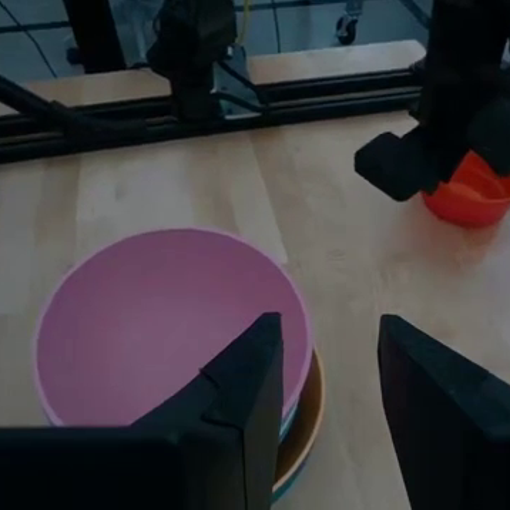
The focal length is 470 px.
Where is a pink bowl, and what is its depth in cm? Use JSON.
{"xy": [150, 308], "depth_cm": 31.1}
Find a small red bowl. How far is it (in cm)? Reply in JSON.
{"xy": [472, 201], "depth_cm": 48.3}
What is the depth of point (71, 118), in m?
0.548
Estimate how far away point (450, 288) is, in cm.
46.5
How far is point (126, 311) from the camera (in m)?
0.301
